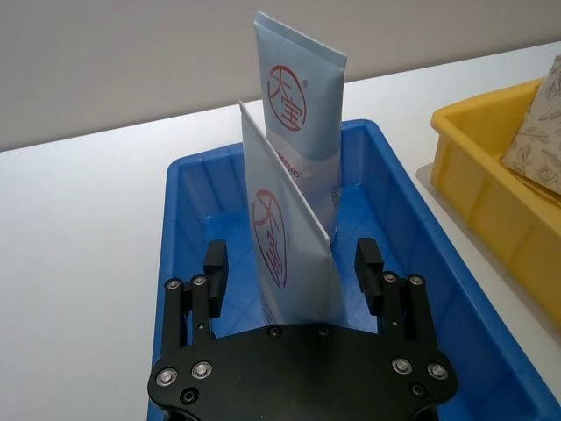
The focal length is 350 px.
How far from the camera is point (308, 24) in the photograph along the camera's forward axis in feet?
1.32

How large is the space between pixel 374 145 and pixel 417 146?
120mm

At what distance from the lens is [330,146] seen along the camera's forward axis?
0.20m

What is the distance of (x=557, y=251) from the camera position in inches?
8.33

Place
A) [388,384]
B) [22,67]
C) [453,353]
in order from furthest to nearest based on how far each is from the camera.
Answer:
[22,67] → [453,353] → [388,384]

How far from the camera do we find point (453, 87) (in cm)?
45.6

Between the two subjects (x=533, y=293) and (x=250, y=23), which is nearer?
(x=533, y=293)

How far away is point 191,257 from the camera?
273mm

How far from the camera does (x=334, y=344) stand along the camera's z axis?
11.6 cm

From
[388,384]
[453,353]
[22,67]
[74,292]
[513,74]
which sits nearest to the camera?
[388,384]

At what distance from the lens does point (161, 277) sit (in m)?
0.23

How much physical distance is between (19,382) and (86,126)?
0.967 feet

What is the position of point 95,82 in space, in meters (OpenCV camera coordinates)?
(-0.208, -0.147, 0.388)

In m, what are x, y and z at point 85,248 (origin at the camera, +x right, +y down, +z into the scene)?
(-0.185, 0.035, 0.327)

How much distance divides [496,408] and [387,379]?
12.7 centimetres

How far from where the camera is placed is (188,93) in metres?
0.43

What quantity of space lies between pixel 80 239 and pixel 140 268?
8.0cm

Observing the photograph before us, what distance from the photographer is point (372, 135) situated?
29.2 cm

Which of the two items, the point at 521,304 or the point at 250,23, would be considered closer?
the point at 521,304

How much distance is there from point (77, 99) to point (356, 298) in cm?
37.8

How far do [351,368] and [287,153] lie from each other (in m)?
0.15

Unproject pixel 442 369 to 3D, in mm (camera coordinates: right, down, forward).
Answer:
(51, 49, 107)

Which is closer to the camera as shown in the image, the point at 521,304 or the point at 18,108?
the point at 521,304
